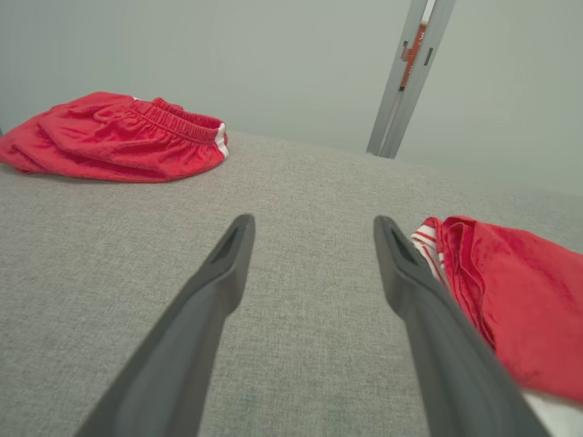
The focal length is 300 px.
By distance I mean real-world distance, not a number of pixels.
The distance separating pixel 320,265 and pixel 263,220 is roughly 6.8 cm.
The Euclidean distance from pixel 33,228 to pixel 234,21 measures 56.0 cm.
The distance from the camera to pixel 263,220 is 26.6 cm.
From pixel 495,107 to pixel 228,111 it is 62.6 cm.
